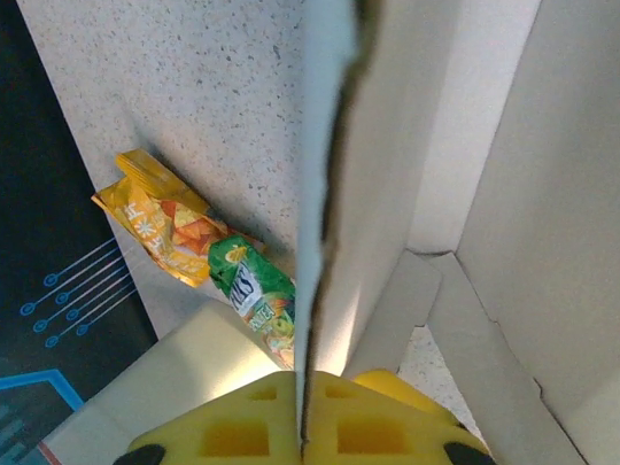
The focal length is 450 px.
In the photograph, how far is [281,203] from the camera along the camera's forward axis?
310mm

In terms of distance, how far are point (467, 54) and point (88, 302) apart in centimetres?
59.1

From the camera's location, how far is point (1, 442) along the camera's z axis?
0.588 metres

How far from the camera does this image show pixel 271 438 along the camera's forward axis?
6.8cm

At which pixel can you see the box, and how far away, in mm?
(480, 121), 191 mm

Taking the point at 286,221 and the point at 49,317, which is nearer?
the point at 286,221

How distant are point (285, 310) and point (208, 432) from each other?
0.258 metres

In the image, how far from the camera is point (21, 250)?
494 mm

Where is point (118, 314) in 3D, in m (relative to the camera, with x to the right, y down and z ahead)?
(-0.287, 0.123, 0.666)

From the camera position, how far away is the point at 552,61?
0.503 feet

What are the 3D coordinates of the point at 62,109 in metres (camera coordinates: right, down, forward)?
(-0.246, -0.122, 0.436)

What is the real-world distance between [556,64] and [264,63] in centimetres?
14.6

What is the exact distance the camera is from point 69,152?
1.610 feet

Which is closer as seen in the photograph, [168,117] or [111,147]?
[168,117]

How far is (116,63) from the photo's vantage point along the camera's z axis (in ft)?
1.088

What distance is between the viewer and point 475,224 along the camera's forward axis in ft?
0.724

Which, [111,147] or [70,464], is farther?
[111,147]
